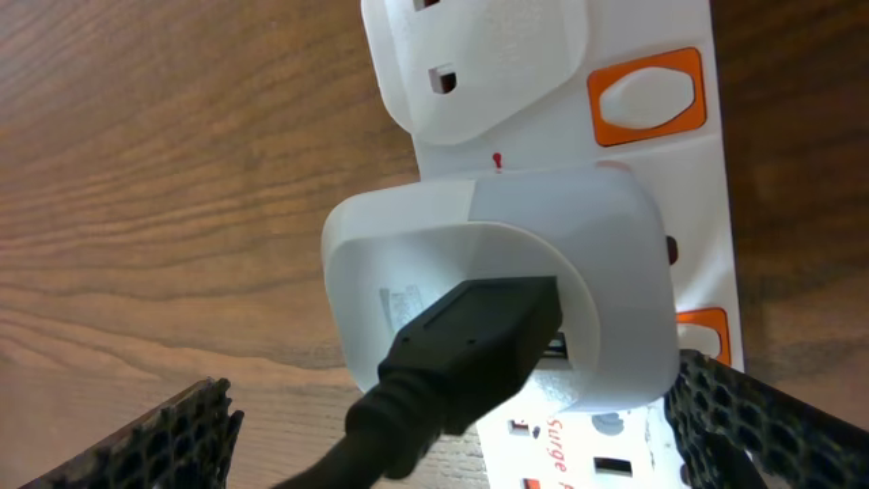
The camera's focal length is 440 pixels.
Relative to the gripper's current aim, how far over and up or down is the power strip at pixel 646,65? Give it in inches. A rough figure will do.
Answer: right 2, up 3
Let me know the depth of the power strip at pixel 646,65. Give it in inches. A rough figure will do.
Answer: 3
